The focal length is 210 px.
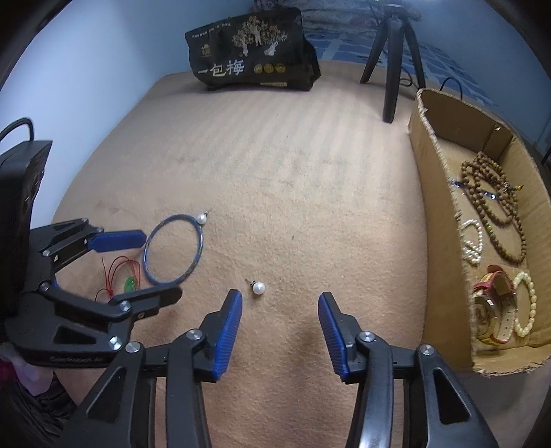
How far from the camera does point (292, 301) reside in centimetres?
14.4

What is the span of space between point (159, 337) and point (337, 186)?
0.667 feet

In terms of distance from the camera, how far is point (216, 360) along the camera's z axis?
66 millimetres

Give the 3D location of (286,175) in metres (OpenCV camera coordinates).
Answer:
(0.008, -0.060, 0.194)

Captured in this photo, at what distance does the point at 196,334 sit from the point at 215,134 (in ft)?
0.832

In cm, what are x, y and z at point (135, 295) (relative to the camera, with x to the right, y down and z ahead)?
(-9.0, 3.6, 10.9)

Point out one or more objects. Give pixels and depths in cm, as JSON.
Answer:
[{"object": "tiny pearl earring", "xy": [258, 287], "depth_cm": 14.6}, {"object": "tan blanket", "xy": [293, 172], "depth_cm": 19.5}, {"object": "cardboard box", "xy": [437, 193], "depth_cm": 11.6}]

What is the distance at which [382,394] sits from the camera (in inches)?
1.76

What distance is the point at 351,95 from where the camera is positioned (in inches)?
10.00

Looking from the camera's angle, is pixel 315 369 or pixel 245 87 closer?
pixel 315 369

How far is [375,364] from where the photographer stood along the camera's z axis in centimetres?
5.8

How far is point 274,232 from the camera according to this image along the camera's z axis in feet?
0.554

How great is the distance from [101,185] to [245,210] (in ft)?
0.965

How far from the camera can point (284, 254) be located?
159 mm

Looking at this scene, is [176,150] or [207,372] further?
[176,150]

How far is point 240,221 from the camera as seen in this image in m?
0.179

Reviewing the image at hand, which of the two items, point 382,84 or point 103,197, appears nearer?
point 103,197

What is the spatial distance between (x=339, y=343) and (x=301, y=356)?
6.5 centimetres
